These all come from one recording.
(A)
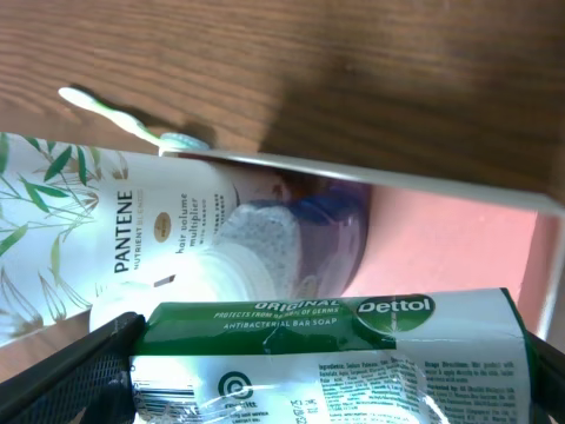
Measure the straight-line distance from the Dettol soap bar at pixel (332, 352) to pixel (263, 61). Approx. 24.8 centimetres.
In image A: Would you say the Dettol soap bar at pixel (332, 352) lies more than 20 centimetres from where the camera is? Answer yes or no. No.
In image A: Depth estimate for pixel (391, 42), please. Approx. 23.0 centimetres.
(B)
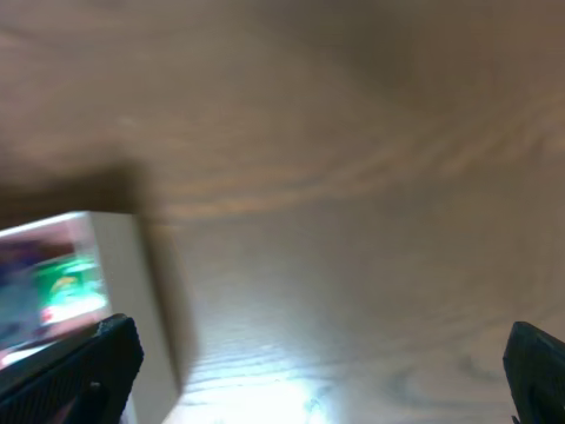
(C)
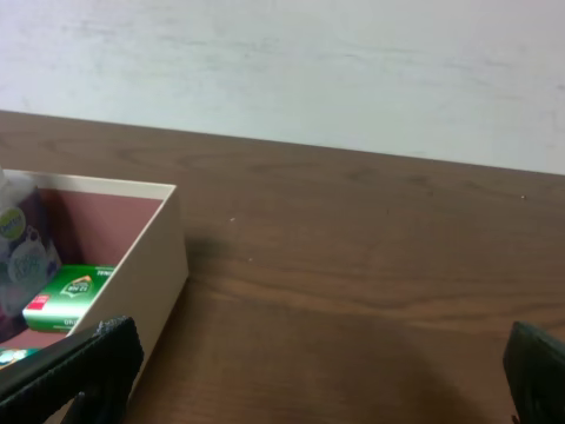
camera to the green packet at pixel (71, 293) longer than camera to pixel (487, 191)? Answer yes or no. No.
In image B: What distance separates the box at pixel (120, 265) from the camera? Approx. 33.8 centimetres.
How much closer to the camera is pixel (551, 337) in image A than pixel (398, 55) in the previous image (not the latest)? 18.5 centimetres.
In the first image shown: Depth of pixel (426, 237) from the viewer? Approx. 23.1 centimetres.
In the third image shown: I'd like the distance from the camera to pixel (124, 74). Approx. 60.7 centimetres.
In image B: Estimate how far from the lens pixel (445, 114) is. Approx. 38.0 centimetres.
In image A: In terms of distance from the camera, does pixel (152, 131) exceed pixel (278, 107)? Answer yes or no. Yes.
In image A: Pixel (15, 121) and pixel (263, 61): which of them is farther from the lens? Pixel (15, 121).
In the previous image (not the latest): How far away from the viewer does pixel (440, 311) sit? Approx. 37.2 centimetres.
